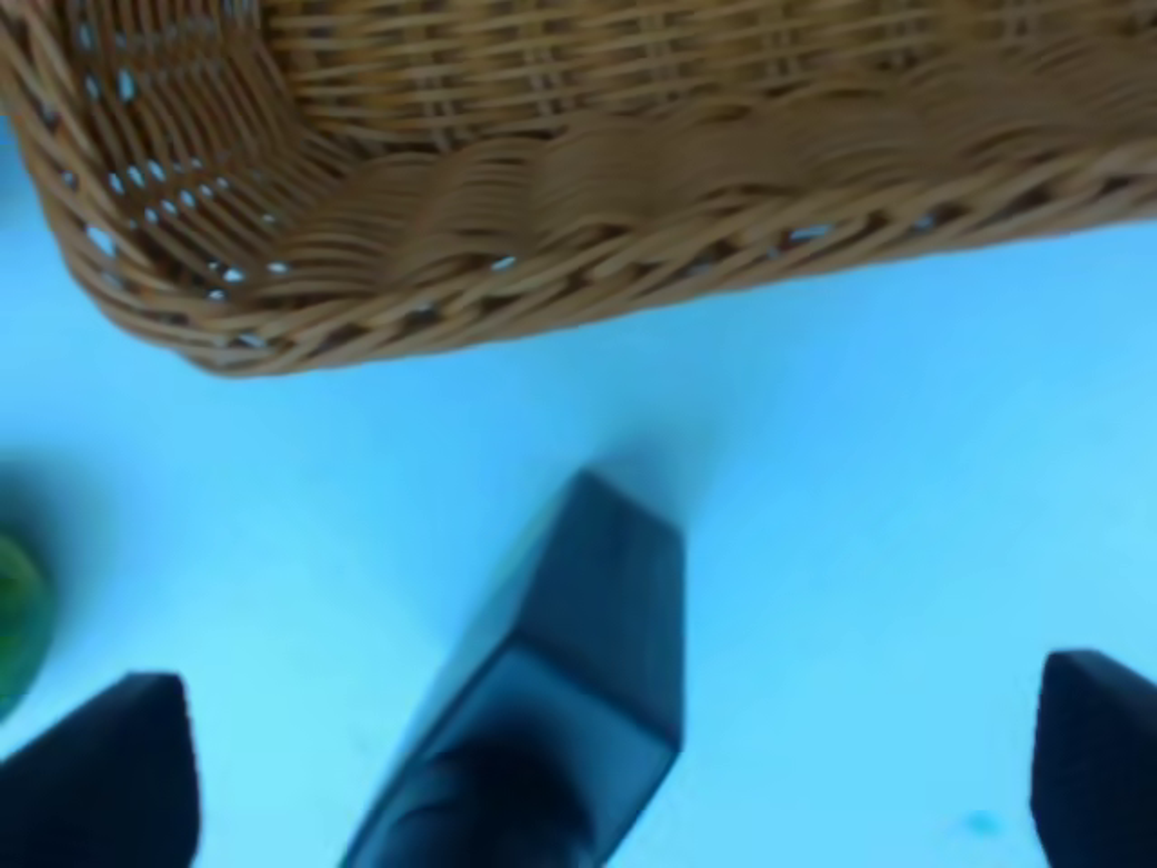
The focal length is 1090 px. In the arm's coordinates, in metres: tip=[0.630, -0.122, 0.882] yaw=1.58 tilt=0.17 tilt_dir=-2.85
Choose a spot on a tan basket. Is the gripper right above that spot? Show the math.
Tan basket: at (286, 185)
Spot straight below the gripper: (624, 428)
Error right in the picture ≈ -0.068 m
Error up in the picture ≈ 0.059 m
Picture right, in the arm's axes = (cos(yaw), sin(yaw)) = (cos(1.58), sin(1.58)) = (-0.009, 1.000)
Picture up, in the arm's axes = (-sin(yaw), cos(yaw)) = (-1.000, -0.009)
Move = error right × picture right + error up × picture up = -0.068 × (-0.009, 1.000) + 0.059 × (-1.000, -0.009) = (-0.058, -0.069) m
New position = tip + move = (0.630, -0.122) + (-0.058, -0.069) = (0.572, -0.191) m
Distance to move = √((-0.058)² + (-0.069)²) = 0.090 m
Lined up (within 0.02 m)? 0.090 ≥ 0.02, so no
